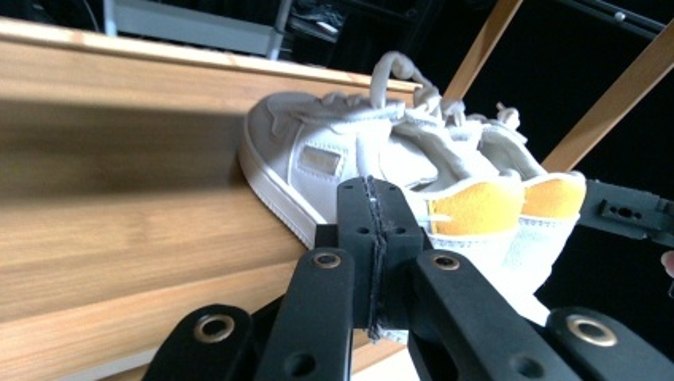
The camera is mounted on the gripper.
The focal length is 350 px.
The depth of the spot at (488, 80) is 1.204 meters.
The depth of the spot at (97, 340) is 0.102 meters.
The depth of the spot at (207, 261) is 0.140 meters.
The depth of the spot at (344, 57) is 1.573 meters.
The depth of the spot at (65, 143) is 0.159 meters.
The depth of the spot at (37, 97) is 0.174 meters.
